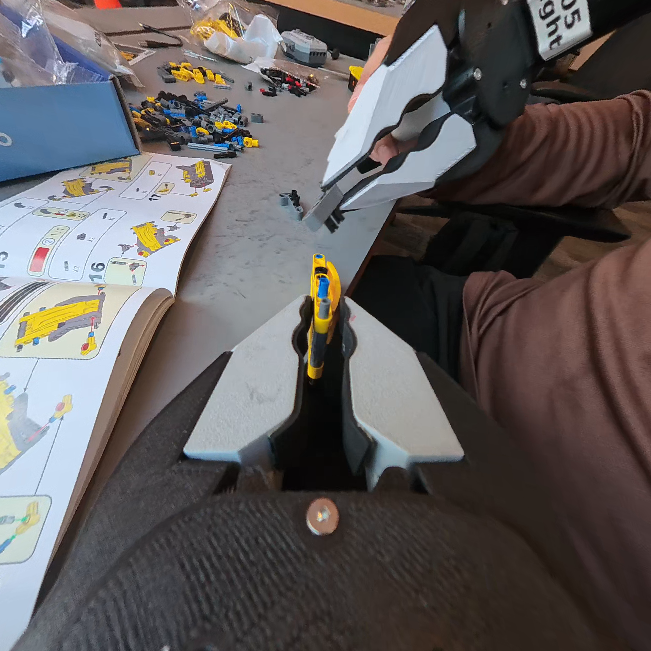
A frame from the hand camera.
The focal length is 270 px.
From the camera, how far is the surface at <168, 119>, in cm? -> roughly 30 cm
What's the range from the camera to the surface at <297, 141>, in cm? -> roughly 34 cm
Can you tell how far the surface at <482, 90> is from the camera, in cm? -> roughly 16 cm
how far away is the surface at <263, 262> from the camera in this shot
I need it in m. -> roughly 0.20 m
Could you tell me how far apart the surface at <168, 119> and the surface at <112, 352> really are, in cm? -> roughly 31 cm
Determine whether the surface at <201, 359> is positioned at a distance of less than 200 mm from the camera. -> yep
